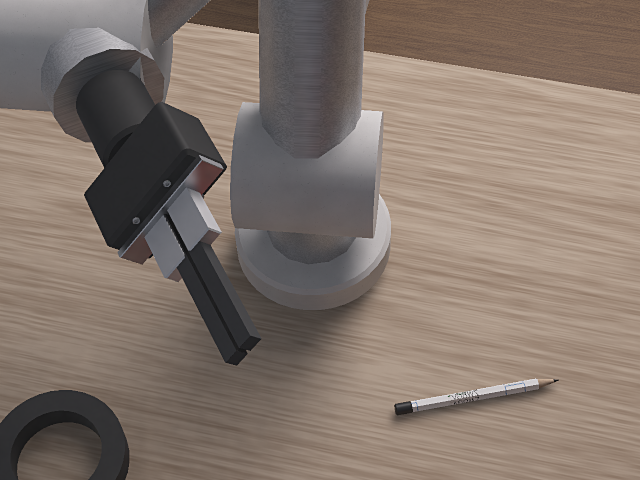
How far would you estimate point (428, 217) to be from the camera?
116.1 centimetres

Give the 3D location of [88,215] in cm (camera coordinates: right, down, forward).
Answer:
(-22.2, -2.4, 117.3)

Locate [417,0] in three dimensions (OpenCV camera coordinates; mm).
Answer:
(187, -460, 2346)

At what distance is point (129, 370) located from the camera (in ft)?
3.550

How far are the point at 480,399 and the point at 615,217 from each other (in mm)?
236

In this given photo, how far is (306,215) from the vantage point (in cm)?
101.0

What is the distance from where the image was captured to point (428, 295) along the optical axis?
1115 mm

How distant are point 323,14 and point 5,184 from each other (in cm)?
42.9

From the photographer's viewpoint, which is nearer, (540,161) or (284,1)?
(284,1)

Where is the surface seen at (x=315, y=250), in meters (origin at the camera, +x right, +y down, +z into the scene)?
(-0.004, 0.009, 1.078)

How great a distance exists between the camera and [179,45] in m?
1.288

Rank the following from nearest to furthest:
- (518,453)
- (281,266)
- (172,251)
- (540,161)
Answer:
(172,251)
(518,453)
(281,266)
(540,161)

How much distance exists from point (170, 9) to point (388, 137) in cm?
37.5

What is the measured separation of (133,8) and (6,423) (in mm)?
381

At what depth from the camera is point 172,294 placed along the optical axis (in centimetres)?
112.3

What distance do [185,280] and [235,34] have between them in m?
0.579

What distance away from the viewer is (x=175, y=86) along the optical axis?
1.258 meters

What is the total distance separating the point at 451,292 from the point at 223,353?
426mm

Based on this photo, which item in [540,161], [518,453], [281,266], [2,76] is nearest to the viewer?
[2,76]

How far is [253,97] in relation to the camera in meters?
1.247

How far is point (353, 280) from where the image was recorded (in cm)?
108.6

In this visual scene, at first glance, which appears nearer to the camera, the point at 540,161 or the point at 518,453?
the point at 518,453

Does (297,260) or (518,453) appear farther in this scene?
(297,260)
